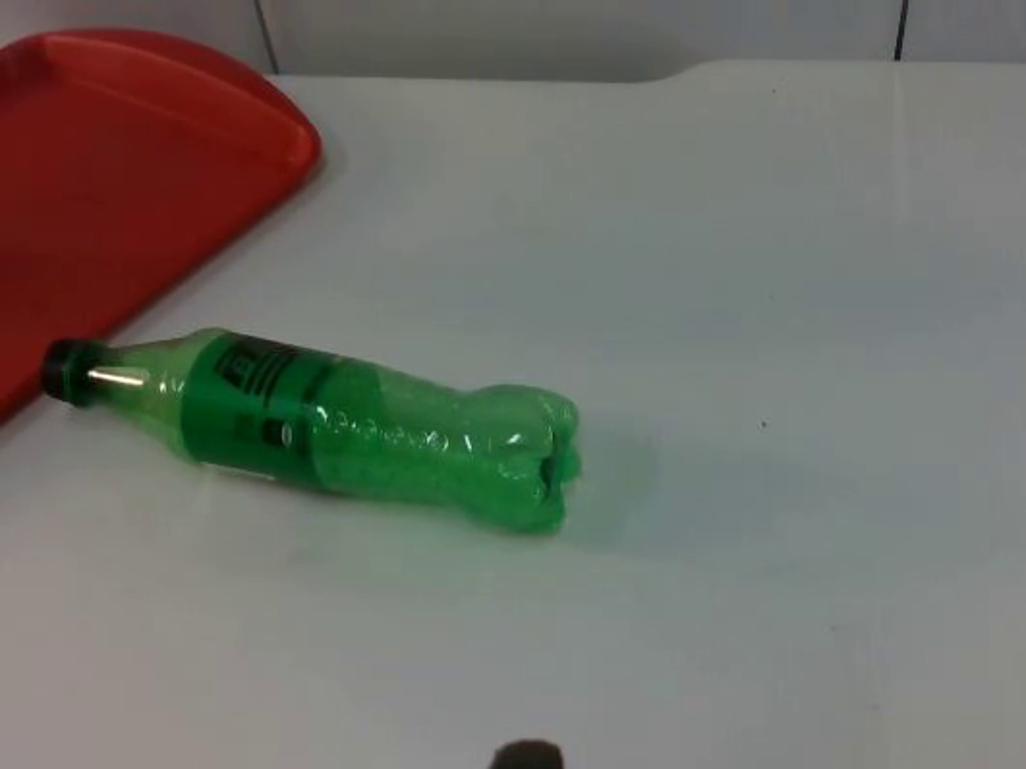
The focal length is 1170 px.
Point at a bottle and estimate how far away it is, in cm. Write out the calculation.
Pixel: (315, 420)
Edge pixels: (46, 360), (576, 469)
Apparent span = √((576 - 46)² + (469 - 360)²) = 541 px
Actual span ≈ 23.6 cm
Depth = focal length × actual span / apparent span = 1170 × 23.6 / 541 = 51.0 cm
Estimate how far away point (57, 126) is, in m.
0.70
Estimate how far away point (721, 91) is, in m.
0.71
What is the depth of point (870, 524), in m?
0.49
